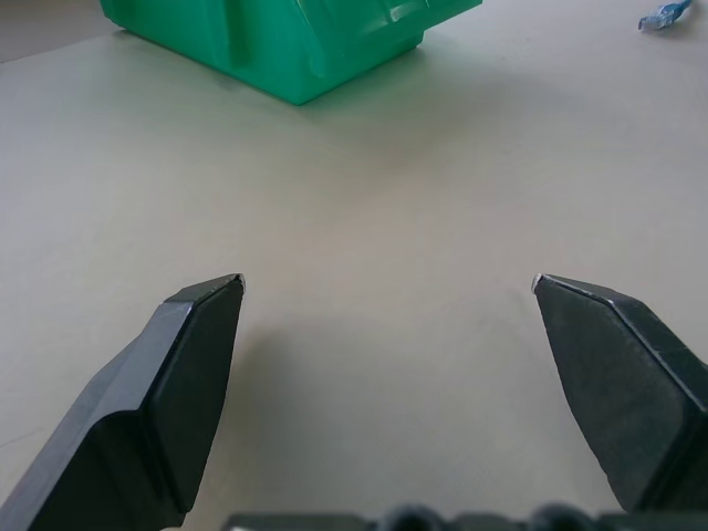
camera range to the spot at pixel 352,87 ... 21 cm
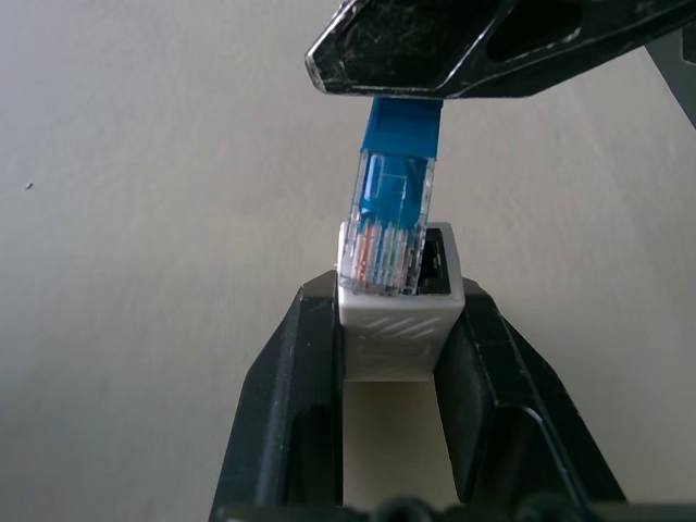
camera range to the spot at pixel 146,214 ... 12 cm
